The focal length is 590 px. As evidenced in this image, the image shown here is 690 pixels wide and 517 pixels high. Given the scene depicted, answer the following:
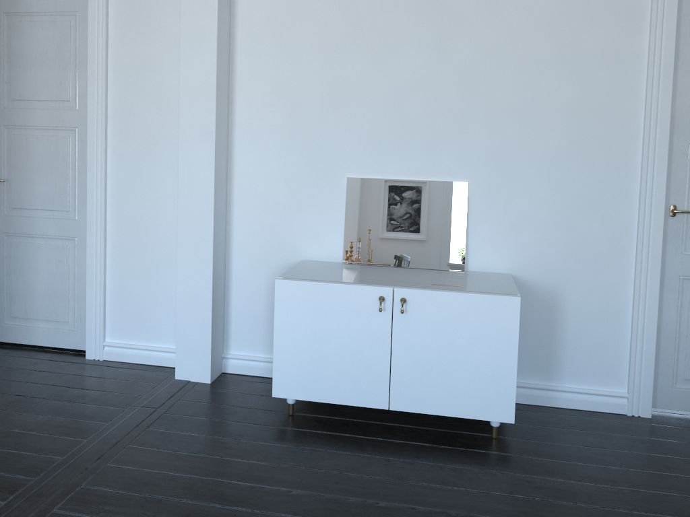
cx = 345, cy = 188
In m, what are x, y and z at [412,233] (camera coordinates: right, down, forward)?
(0.38, 0.26, 3.39)

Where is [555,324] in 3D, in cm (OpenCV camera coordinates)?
(117, 76, 331)

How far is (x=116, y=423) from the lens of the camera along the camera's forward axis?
116 inches

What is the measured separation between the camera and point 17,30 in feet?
12.7

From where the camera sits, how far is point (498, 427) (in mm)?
3038

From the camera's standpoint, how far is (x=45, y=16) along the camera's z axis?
3849 millimetres

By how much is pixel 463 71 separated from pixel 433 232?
3.02 feet

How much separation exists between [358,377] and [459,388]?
0.49m

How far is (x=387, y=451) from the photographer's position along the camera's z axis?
2.76 metres

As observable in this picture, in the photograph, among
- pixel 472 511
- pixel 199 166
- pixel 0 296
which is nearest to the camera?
pixel 472 511

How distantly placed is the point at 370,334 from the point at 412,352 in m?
0.22

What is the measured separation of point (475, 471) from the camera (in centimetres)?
261

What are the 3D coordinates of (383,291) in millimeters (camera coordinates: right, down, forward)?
(186, 506, 2905)

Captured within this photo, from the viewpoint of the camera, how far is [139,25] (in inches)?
144

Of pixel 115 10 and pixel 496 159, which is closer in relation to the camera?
pixel 496 159

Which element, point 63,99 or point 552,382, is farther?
point 63,99

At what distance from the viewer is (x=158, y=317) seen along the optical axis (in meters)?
3.75

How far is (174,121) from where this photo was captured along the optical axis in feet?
12.0

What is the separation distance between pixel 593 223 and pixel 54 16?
11.6 ft

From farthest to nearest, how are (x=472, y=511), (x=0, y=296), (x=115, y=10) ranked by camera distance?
1. (x=0, y=296)
2. (x=115, y=10)
3. (x=472, y=511)

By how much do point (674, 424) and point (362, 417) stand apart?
1.66 m

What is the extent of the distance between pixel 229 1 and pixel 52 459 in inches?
100

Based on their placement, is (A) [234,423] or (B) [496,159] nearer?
(A) [234,423]
